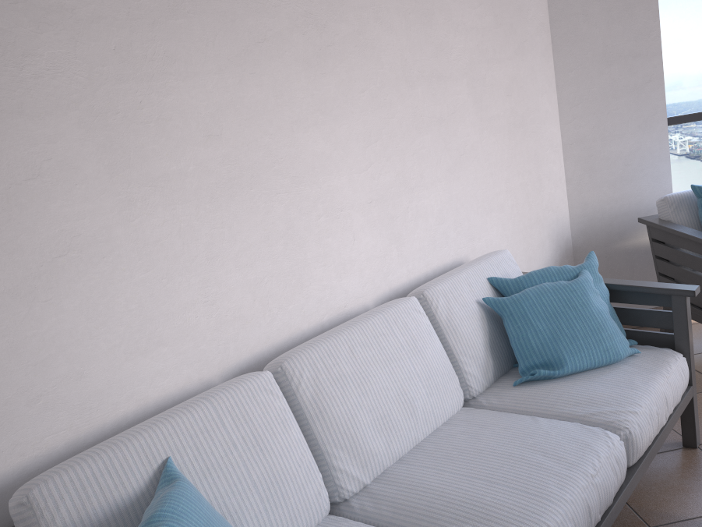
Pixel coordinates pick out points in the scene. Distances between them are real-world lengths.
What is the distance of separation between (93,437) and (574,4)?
10.2ft

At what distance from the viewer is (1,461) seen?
1.41 meters

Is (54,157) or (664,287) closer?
(54,157)

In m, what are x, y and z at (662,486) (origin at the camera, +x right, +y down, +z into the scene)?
(1.04, 0.74, 2.32)

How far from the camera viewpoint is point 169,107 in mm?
1718

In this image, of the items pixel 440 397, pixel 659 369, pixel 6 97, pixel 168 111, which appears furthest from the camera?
pixel 659 369

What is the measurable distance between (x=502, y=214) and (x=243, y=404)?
183 cm

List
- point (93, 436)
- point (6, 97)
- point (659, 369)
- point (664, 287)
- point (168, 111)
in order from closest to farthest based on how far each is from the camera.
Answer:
point (6, 97) → point (93, 436) → point (168, 111) → point (659, 369) → point (664, 287)

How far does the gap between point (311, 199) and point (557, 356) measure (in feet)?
3.12

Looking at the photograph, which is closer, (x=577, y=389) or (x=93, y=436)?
(x=93, y=436)

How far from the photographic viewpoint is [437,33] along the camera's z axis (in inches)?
106

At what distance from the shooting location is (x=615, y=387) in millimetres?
2153

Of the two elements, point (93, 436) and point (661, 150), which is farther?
point (661, 150)

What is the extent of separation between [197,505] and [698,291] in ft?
6.21

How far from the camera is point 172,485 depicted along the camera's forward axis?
1.35 m

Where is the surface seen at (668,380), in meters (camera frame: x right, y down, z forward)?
(1.02, 0.38, 2.23)

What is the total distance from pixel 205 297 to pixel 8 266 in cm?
51

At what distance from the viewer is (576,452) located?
1.82m

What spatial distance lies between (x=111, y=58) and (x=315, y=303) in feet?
3.03

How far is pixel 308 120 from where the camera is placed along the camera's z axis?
211cm

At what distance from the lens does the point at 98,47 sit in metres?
1.57

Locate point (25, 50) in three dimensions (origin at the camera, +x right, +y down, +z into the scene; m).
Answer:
(-0.68, -0.45, 1.44)

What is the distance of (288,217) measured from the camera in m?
2.05
